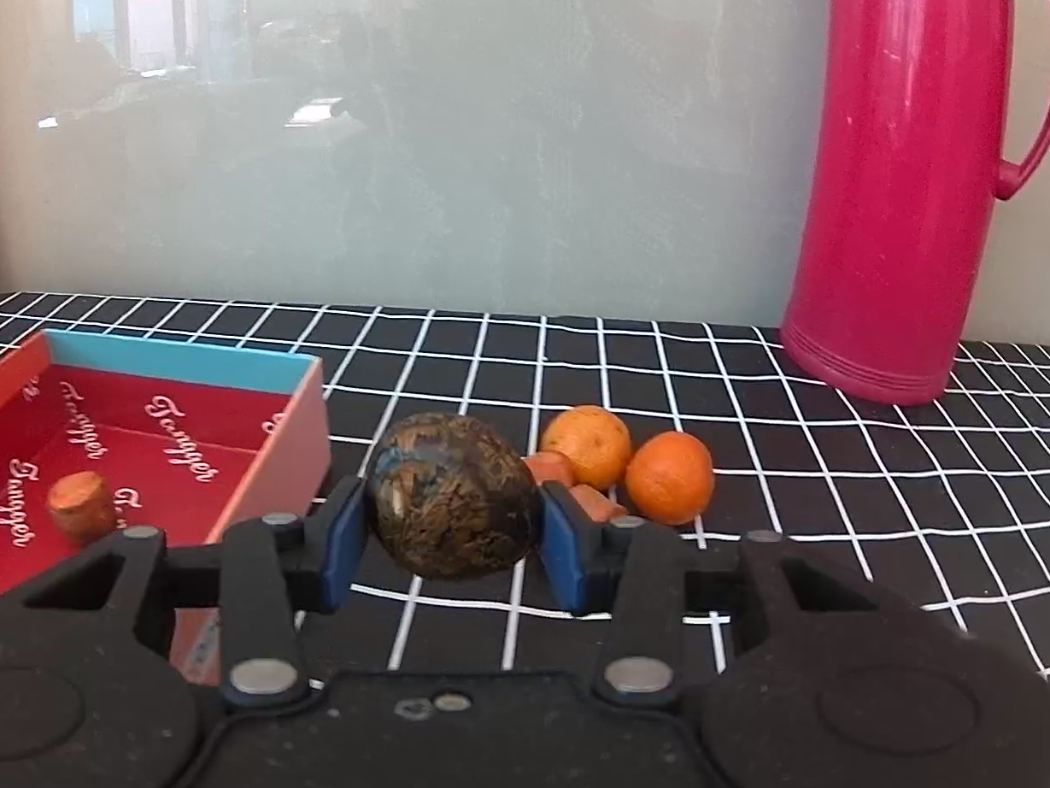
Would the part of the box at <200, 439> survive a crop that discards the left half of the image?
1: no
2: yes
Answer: 1
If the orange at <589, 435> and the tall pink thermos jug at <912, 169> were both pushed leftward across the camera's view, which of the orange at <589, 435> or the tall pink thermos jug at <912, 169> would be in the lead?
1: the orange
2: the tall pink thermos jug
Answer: 1
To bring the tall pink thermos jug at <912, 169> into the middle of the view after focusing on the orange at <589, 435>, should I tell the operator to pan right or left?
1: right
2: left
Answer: 1
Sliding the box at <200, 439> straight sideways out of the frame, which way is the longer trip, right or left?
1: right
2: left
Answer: 1
